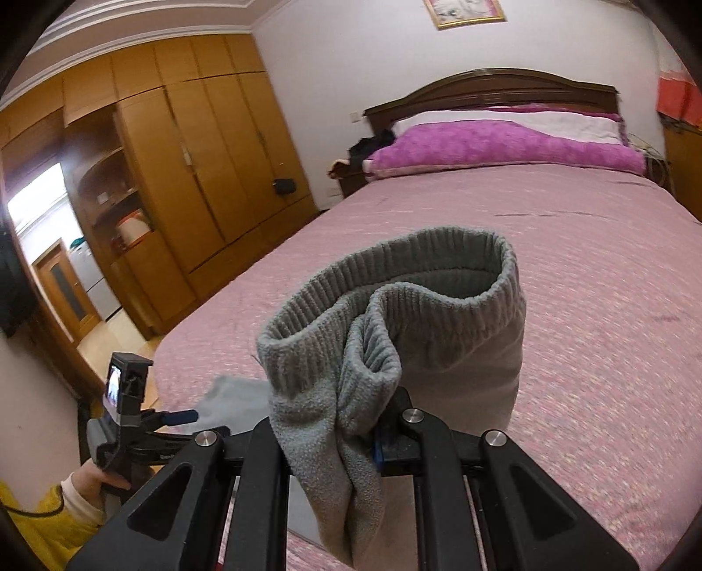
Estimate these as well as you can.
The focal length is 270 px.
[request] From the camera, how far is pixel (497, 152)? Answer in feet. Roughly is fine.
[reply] approximately 4 ft
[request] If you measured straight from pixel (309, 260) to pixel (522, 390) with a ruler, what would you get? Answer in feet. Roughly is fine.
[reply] approximately 2 ft
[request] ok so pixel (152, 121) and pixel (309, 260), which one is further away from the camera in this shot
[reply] pixel (152, 121)
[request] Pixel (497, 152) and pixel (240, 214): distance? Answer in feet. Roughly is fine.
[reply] approximately 6 ft
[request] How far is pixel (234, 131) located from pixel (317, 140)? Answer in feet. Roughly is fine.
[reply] approximately 3 ft
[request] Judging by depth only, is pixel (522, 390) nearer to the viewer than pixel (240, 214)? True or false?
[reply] true
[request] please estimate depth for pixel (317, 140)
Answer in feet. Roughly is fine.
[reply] approximately 8 ft
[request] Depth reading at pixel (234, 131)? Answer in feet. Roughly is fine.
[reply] approximately 6 ft
